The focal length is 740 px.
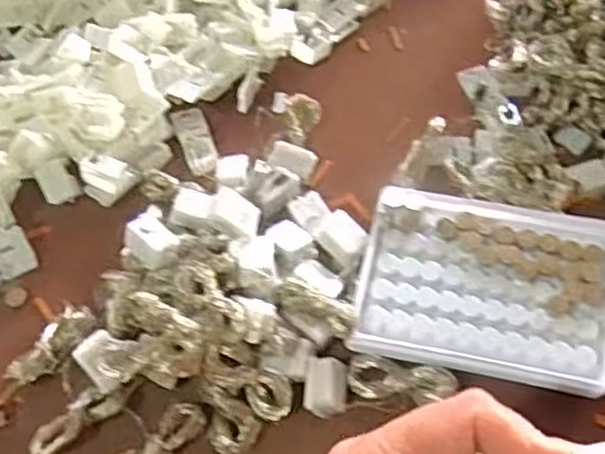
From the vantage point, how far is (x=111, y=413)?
14.99 inches

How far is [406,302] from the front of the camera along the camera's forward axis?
0.378 meters

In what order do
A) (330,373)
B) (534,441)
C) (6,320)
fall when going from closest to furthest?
(534,441) → (330,373) → (6,320)

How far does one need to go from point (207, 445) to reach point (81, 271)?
13.9 centimetres

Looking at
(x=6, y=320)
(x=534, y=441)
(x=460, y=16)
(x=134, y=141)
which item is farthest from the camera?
(x=460, y=16)

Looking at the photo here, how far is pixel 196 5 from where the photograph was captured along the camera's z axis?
537 mm

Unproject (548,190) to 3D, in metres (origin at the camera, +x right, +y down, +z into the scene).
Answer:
(0.146, -0.022, 0.429)

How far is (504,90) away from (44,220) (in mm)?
302

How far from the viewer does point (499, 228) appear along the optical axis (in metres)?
0.388

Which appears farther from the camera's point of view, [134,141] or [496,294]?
[134,141]

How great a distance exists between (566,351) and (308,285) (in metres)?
0.133

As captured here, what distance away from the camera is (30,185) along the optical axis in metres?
0.460

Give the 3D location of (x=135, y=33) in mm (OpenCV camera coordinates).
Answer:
(-111, -129, 496)

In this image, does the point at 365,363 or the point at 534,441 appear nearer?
the point at 534,441

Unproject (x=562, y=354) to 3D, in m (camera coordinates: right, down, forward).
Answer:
(0.128, 0.063, 0.358)

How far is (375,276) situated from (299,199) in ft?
0.249

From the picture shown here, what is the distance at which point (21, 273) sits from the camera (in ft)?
1.444

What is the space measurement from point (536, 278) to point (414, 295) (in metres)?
0.065

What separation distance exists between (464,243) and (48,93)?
0.268 m

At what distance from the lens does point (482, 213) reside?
399mm

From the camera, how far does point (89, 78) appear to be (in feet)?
1.578

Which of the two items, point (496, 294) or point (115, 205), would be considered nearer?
point (496, 294)

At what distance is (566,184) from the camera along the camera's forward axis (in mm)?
419
